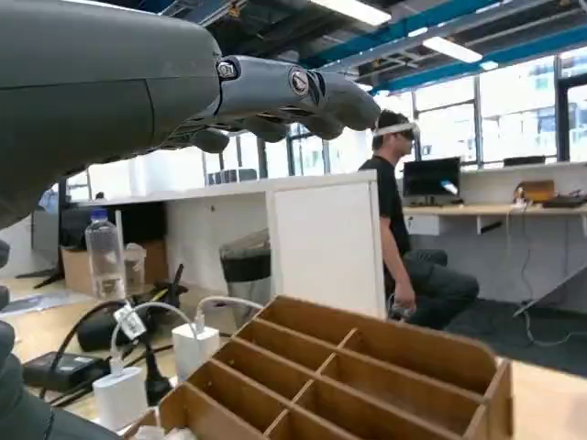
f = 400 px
Operator: What's the range from the camera to the surface at 15,238, in centimetres? Answer in JSON.
Robot: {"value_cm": 149.1}
Operator: Kindly provide the distance between the surface at 15,238 and the surface at 371,362. Measure in centimetres. Answer in JSON.
Robot: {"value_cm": 168.9}
Operator: Guess how far the surface at 371,362 is from the lens. Measure in centimetres. Answer in JSON.
Robot: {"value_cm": 24.6}
